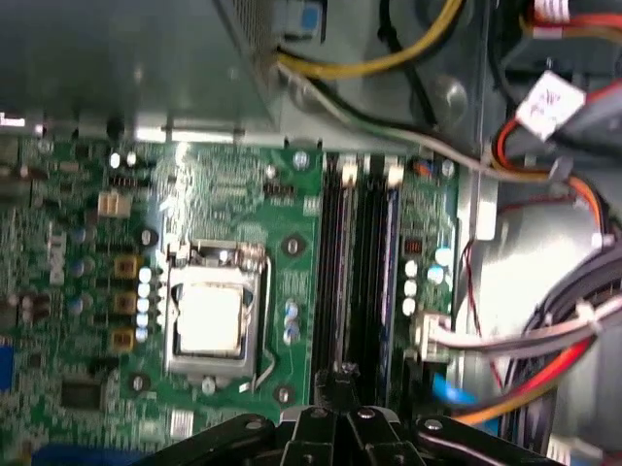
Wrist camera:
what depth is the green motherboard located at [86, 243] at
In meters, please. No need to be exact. 0.20 m.
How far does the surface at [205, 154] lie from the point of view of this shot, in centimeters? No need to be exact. 20 cm.
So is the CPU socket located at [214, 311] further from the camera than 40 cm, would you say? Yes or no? No.
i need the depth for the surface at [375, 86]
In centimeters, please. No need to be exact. 20 cm.
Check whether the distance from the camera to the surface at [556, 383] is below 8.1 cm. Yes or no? No.
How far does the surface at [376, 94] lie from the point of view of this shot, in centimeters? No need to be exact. 20 cm.
